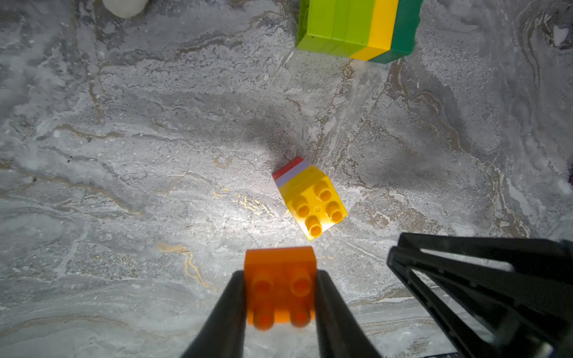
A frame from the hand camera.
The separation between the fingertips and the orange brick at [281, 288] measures 0.4 inches.
